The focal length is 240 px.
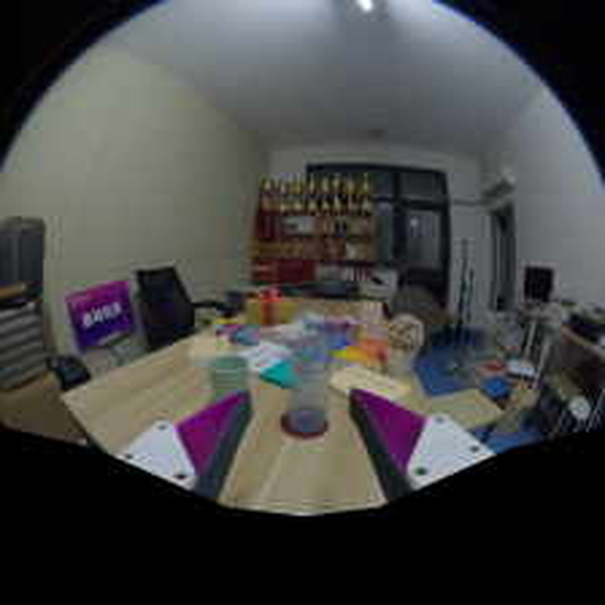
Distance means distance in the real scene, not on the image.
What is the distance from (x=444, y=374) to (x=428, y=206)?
2591 mm

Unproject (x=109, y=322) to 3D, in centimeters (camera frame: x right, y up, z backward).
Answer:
(-146.9, -16.3, -131.0)

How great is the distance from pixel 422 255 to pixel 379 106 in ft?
7.713

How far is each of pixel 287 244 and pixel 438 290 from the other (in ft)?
8.363

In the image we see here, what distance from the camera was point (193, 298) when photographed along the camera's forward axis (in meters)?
2.411

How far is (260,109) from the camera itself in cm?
222.3

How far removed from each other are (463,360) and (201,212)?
359.4 centimetres

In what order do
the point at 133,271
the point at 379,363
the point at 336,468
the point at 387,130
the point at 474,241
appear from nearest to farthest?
1. the point at 336,468
2. the point at 379,363
3. the point at 133,271
4. the point at 387,130
5. the point at 474,241

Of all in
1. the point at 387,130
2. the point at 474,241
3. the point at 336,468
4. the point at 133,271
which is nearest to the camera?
the point at 336,468

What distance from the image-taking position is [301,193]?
3435 millimetres

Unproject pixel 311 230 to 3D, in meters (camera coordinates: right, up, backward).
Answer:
(0.120, 1.065, -3.474)

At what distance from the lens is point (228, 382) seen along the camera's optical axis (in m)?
0.400

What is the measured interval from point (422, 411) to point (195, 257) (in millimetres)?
2541

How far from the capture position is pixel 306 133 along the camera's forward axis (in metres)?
2.965

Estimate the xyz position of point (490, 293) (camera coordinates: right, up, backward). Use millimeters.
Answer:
(3222, 141, -3117)

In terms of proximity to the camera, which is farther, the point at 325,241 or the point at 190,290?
the point at 325,241

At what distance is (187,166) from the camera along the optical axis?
1.939 metres

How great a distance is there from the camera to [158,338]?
4.670 feet

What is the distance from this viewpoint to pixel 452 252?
3.211 meters

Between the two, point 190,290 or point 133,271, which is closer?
point 133,271

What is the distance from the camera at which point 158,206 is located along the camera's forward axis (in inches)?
67.44

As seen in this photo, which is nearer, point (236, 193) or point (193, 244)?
point (193, 244)

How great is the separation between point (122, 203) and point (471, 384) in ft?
10.894
